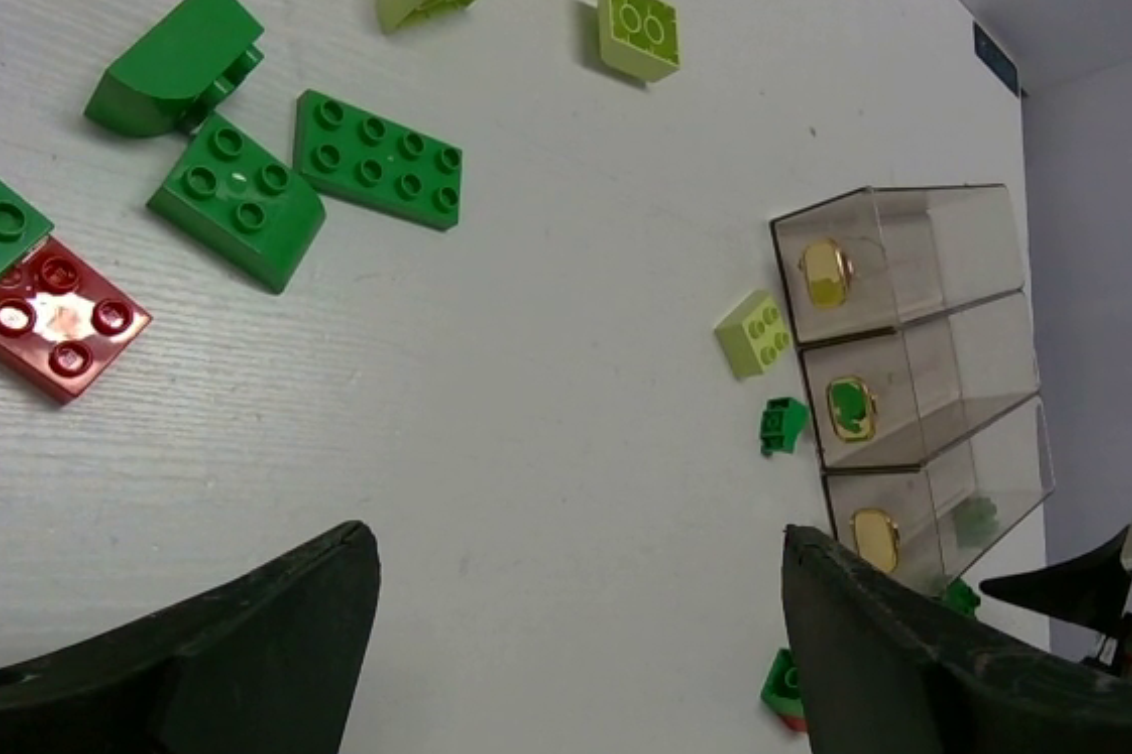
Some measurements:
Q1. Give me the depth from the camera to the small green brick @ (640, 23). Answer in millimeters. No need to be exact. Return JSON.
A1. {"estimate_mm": 379}

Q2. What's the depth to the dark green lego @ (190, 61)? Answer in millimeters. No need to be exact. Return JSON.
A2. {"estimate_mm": 227}

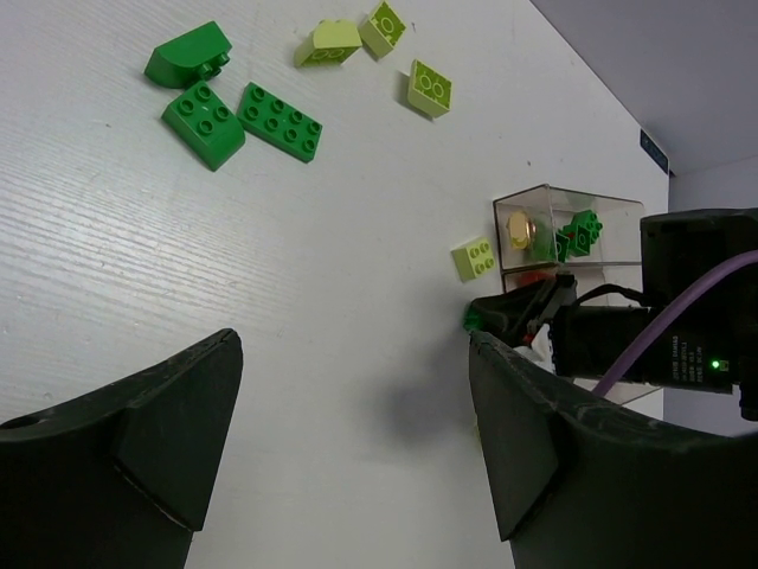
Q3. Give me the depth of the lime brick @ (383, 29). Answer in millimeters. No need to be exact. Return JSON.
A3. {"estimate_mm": 397}

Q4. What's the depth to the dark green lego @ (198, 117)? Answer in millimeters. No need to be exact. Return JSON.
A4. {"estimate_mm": 298}

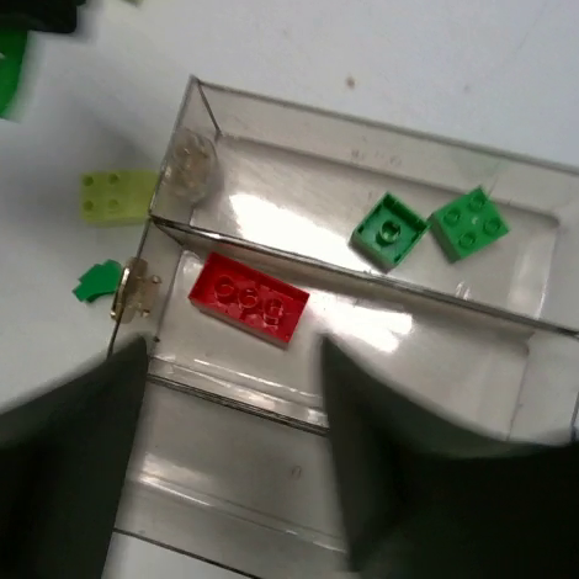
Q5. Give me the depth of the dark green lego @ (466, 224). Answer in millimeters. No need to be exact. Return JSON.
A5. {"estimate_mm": 275}

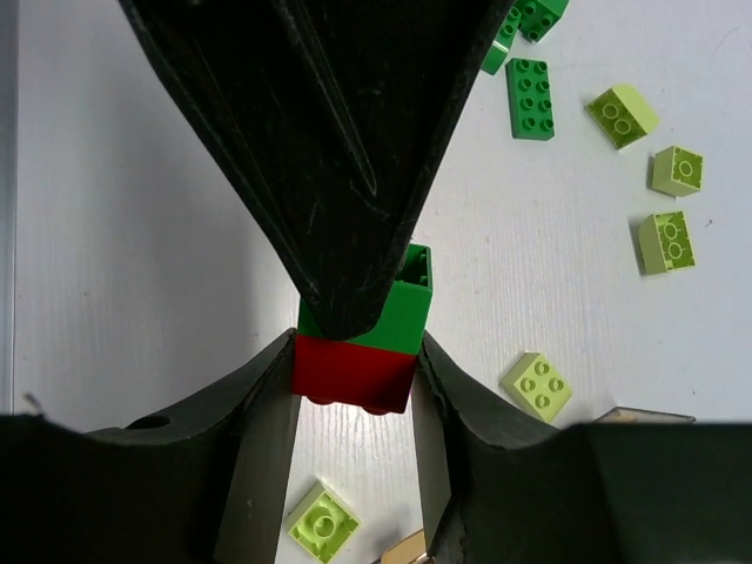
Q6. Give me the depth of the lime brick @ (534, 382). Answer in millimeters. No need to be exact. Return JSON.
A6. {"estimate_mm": 318}

